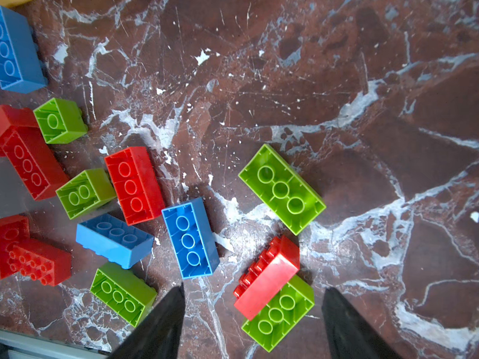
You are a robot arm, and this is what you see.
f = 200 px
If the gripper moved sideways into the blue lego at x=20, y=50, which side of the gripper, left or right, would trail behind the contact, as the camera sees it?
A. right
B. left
A.

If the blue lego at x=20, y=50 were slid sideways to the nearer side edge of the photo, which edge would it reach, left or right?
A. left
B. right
A.

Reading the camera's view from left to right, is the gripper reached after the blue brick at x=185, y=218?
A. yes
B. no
A.

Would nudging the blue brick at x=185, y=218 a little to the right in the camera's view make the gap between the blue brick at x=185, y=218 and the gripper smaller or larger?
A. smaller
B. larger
A.

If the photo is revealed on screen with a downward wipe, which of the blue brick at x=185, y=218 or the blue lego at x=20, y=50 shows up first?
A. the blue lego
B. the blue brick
A.

